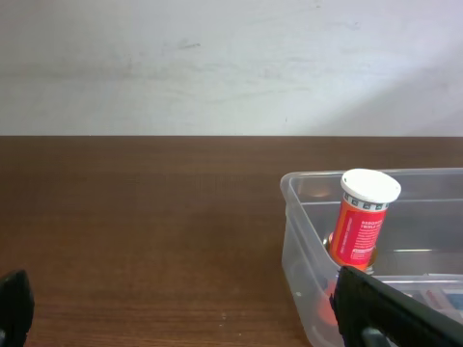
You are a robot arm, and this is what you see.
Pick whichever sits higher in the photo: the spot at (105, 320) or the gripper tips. the gripper tips
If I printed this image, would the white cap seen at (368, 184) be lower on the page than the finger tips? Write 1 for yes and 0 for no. 0
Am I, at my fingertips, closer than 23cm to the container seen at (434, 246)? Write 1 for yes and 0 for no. 0
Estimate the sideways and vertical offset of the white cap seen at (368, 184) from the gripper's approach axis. right: 11.9cm; down: 2.3cm
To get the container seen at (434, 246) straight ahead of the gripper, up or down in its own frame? down
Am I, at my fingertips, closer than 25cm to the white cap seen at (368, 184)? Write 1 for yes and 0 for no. 1
